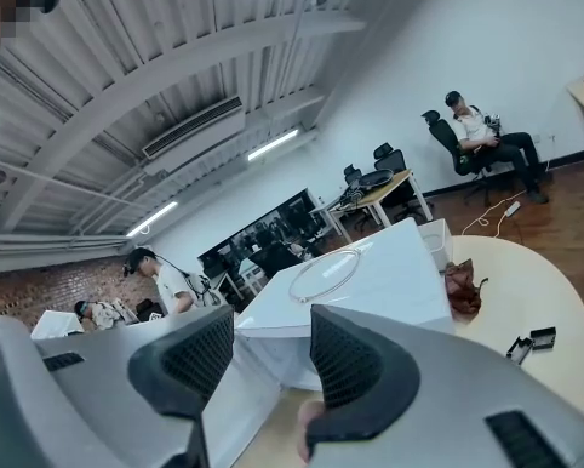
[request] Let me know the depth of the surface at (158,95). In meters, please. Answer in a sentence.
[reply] The surface at (158,95) appears at a camera distance of 1.33 m.
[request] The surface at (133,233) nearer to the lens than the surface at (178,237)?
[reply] Yes
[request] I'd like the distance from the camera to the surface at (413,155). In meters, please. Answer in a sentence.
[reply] The surface at (413,155) has a depth from the camera of 2.52 m.
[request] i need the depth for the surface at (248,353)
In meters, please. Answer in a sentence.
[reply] From the viewpoint of this photo, the surface at (248,353) is 0.41 m away.
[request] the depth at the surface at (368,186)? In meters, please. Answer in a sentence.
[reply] The distance between the lens and the surface at (368,186) is 2.14 m.
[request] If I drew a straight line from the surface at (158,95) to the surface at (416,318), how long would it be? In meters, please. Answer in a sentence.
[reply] A string stretched from the surface at (158,95) to the surface at (416,318) would measure 2.50 m.
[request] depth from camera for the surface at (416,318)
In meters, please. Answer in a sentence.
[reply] By my estimate, the surface at (416,318) is 0.18 m from the camera.
